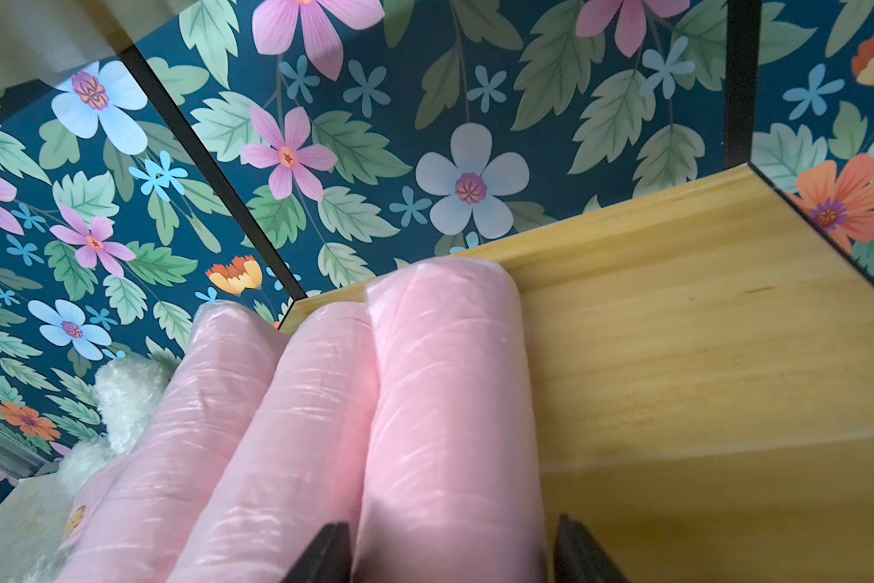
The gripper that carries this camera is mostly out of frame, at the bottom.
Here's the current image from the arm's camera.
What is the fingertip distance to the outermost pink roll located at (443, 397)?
Around 1.4 in to the outermost pink roll located at (443, 397).
